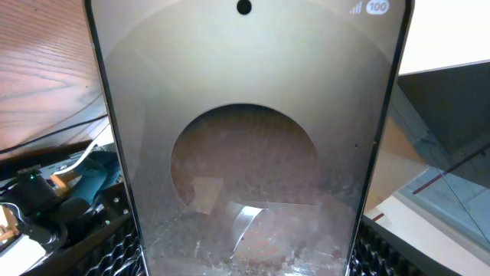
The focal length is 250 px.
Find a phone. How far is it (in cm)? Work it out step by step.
Location: (247, 81)
Edge pixels: (115, 137), (380, 137)
Size in pixels = 380 - 115 = 265 px
Physical size: about 7.8 cm
Distance from the camera = focal length * physical size / size in pixels = 250 * 7.8 / 265 = 7.4 cm
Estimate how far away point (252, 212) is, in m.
0.085
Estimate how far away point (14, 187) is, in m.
0.412
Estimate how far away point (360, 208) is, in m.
0.082
